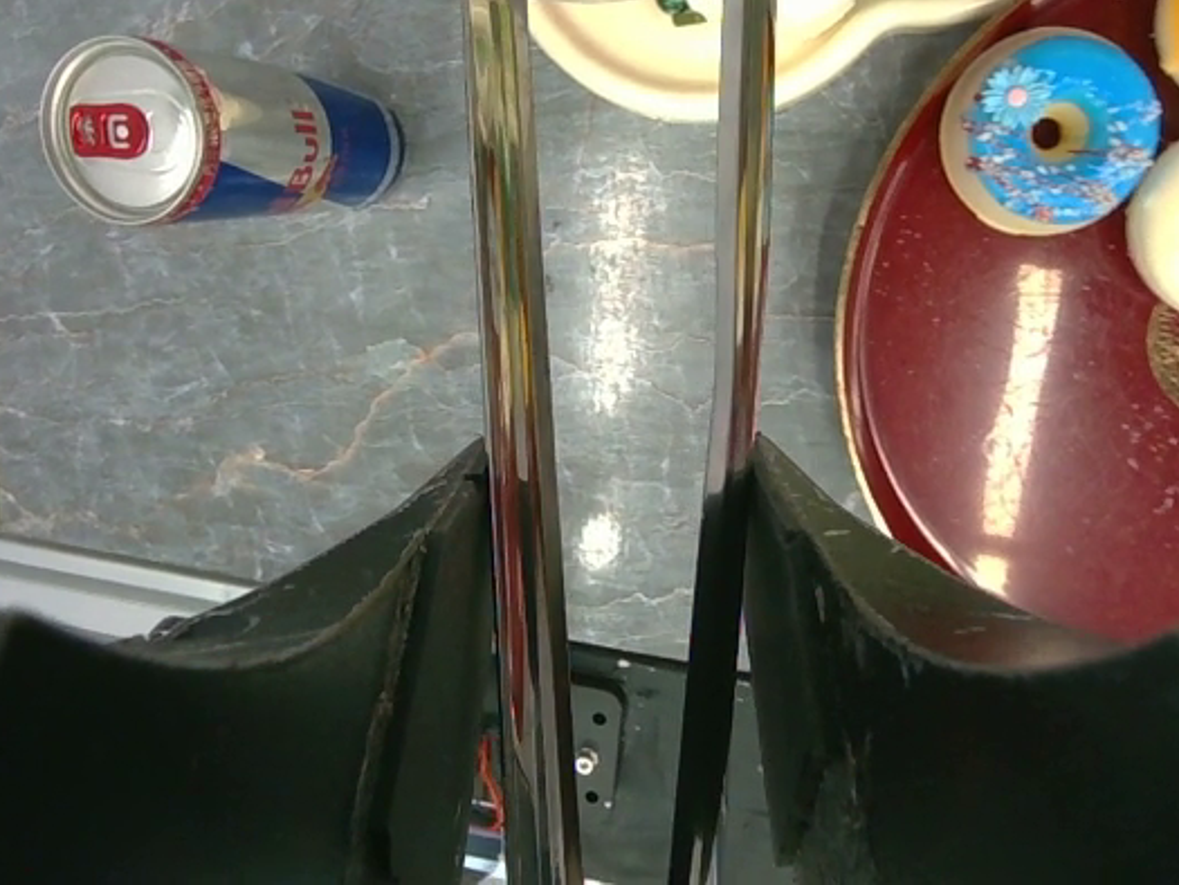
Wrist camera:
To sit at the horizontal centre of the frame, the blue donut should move left.
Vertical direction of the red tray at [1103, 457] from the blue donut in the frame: down
